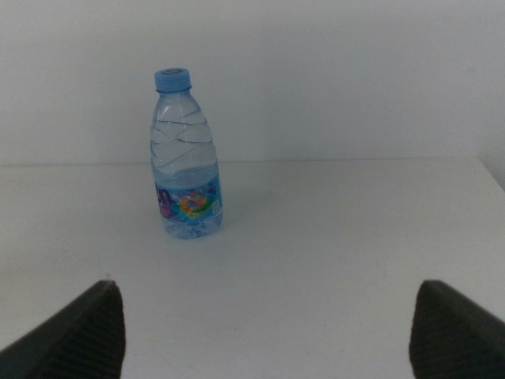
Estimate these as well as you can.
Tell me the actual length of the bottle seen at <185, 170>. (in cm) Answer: 16.6
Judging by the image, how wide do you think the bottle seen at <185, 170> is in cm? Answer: 6.1
